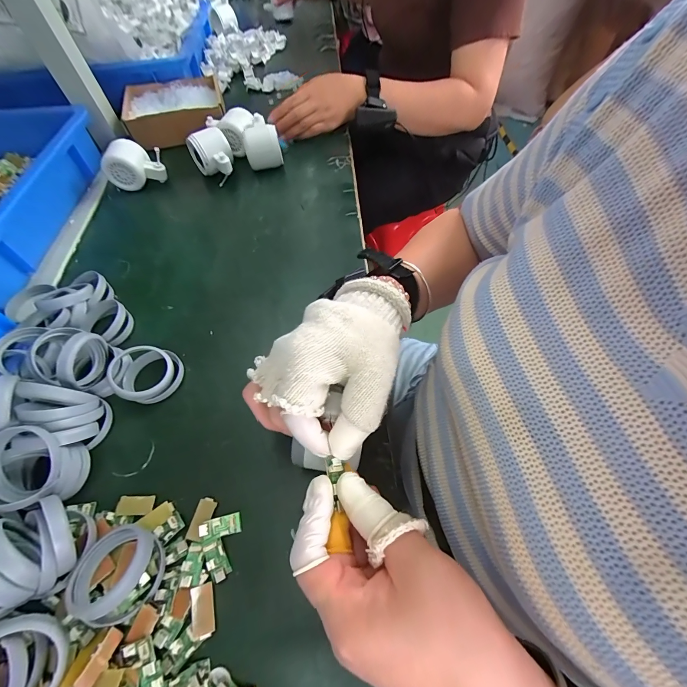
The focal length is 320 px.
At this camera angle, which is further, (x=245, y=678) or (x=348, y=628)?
(x=245, y=678)

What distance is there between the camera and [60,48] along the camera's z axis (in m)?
0.513

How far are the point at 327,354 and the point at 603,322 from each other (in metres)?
0.151

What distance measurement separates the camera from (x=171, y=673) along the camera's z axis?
223 mm

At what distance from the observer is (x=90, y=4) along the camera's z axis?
1.832 feet

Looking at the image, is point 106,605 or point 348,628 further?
point 106,605

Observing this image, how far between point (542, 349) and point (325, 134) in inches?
22.72

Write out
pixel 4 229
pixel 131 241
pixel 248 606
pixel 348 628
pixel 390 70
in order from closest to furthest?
pixel 348 628 < pixel 248 606 < pixel 4 229 < pixel 131 241 < pixel 390 70

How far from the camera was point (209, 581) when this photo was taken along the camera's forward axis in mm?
251

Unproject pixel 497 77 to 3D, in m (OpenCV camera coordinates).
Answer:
(0.283, -0.488, 0.591)

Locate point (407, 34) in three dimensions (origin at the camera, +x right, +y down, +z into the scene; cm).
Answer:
(12.4, -60.4, 62.9)

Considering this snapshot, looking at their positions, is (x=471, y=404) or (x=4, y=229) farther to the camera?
(x=4, y=229)

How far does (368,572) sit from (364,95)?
69.8 centimetres

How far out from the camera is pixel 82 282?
0.404 m

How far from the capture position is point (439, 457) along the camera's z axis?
291 mm

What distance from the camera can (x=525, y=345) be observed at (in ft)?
0.623

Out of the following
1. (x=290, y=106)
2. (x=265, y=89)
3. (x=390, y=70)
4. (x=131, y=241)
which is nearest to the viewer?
(x=131, y=241)

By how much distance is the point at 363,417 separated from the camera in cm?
20.3

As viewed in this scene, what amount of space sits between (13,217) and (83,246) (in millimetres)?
88

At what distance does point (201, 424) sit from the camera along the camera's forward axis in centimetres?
31.9

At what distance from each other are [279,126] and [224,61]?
1.260 feet

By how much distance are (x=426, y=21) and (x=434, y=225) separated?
0.537 m

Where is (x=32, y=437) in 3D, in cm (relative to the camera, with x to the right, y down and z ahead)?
(-26.0, 7.9, 26.9)
